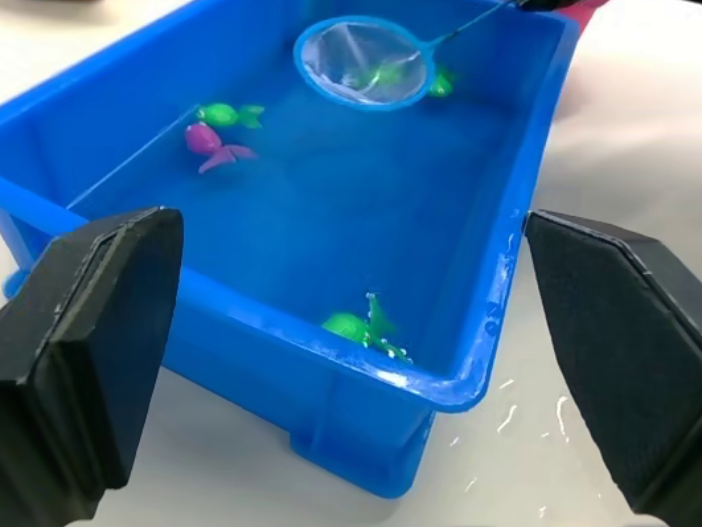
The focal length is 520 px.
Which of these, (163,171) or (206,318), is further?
(163,171)

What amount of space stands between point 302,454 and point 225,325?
2.64 inches

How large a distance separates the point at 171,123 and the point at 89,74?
62 mm

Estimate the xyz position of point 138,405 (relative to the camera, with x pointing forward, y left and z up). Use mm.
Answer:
(71, 30, -20)

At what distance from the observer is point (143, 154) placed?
0.833 ft

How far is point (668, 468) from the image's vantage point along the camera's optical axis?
0.066 metres

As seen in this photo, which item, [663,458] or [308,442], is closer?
[663,458]

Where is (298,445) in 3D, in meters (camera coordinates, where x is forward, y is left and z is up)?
(0.189, 0.020, -0.066)

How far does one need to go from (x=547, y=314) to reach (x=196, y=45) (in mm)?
229

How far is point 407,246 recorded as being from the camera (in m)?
0.248

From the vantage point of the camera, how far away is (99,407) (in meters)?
0.060

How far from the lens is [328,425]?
17.2cm

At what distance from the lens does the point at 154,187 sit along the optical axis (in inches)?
9.94

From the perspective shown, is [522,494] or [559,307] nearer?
[559,307]

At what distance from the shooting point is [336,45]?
0.278 m

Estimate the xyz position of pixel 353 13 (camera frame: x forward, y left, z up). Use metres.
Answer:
(0.333, -0.001, 0.163)

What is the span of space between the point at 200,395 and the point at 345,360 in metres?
0.086

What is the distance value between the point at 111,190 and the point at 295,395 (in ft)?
0.479

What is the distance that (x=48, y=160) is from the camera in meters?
0.204

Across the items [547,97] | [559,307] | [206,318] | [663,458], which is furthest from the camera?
[547,97]

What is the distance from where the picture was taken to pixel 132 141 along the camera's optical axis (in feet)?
0.802

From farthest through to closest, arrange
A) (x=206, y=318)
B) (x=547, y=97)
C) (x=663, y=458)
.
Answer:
(x=547, y=97) → (x=206, y=318) → (x=663, y=458)

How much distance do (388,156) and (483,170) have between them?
0.056 m
